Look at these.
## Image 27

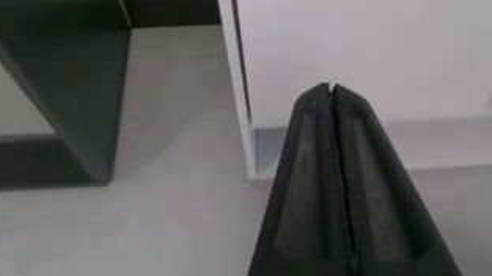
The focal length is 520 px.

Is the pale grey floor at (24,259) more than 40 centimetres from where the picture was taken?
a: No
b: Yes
b
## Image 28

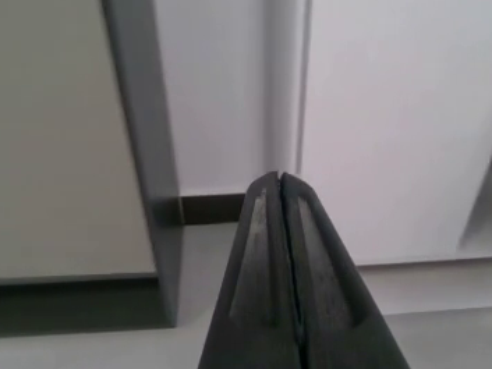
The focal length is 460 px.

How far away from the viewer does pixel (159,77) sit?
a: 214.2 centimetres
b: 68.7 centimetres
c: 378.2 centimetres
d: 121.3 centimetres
b
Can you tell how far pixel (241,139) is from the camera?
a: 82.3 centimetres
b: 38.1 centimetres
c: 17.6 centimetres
a
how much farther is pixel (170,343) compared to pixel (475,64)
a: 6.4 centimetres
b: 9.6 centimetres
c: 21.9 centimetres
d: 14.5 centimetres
c
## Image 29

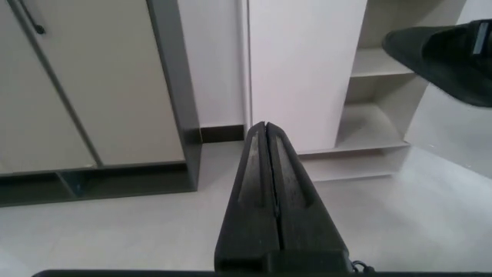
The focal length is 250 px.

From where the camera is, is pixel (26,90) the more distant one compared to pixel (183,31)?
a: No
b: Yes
a
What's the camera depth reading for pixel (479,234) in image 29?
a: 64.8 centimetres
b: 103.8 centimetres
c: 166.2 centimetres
a
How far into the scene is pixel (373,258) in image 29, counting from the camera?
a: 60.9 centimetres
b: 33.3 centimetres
a
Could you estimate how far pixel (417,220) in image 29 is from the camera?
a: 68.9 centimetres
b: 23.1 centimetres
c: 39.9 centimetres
a
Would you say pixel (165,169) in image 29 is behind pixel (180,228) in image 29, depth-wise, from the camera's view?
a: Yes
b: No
a
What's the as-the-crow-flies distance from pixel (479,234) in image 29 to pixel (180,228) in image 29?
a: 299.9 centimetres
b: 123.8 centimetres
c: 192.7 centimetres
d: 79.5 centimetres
d
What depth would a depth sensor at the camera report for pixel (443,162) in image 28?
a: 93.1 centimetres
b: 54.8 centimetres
b
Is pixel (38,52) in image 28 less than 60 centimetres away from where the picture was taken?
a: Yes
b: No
a
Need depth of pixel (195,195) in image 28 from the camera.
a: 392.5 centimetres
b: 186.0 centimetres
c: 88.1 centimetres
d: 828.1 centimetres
c
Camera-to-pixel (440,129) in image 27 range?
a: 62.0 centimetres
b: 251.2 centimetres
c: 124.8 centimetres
a
